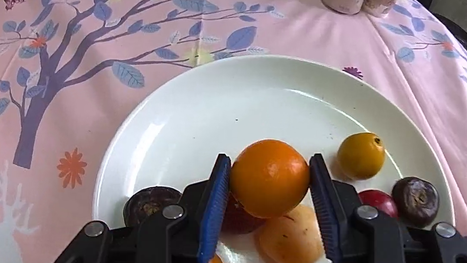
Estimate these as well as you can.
The real width of the orange @ (268, 177) is roughly 1.3 inches.
Between the white oval plate and the orange @ (268, 177), the lens is nearest to the orange.
